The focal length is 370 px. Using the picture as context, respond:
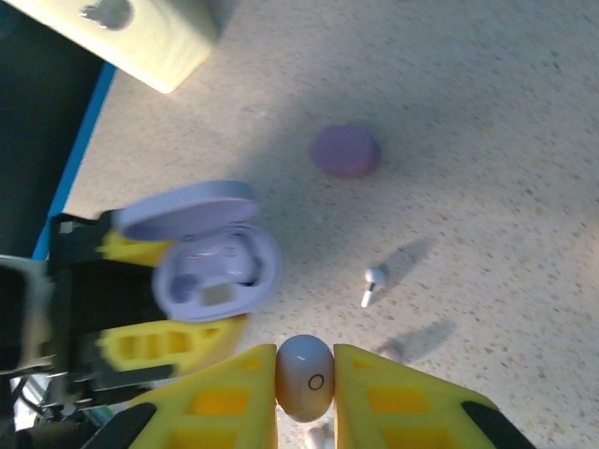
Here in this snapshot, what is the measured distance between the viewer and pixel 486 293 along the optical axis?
0.255 metres

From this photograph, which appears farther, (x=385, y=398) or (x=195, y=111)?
(x=195, y=111)

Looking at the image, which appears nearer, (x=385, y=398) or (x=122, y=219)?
(x=385, y=398)

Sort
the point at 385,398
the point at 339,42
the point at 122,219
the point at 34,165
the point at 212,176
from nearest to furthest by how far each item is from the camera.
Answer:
the point at 385,398 < the point at 122,219 < the point at 339,42 < the point at 212,176 < the point at 34,165

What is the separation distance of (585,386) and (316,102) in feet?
1.014

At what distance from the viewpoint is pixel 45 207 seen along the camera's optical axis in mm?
625

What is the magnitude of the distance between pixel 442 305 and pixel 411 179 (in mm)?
103

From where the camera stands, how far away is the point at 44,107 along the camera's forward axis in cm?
58.9

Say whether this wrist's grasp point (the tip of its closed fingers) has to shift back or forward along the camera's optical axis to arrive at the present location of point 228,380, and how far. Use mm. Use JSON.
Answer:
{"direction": "back", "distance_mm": 21}

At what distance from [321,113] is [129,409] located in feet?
1.101

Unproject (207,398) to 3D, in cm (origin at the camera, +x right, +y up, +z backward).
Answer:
(-1.8, -3.3, -7.1)

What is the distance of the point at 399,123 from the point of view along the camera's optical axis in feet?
1.040

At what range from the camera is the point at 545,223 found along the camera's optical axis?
24.6 cm

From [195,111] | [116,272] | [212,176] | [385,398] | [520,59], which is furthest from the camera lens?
[195,111]

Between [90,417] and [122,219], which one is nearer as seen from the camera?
[122,219]

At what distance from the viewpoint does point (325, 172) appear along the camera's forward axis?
344mm

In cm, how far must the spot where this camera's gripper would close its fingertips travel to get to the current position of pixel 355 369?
2.1

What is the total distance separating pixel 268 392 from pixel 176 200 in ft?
0.300

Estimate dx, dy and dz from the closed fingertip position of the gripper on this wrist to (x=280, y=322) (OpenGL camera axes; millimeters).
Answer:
(-20, -51, -240)

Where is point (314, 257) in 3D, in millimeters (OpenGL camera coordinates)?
(13, -26, -330)

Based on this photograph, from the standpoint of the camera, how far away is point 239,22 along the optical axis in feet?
1.505

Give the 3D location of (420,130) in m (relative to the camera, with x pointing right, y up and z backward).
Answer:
(0.100, 0.082, -0.305)

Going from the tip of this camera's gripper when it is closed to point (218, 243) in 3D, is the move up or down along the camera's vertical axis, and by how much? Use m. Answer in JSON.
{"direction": "up", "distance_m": 0.028}

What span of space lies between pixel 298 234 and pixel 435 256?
4.94 inches

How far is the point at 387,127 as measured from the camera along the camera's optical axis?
32.1cm

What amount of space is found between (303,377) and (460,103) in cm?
28.0

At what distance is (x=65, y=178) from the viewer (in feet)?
2.015
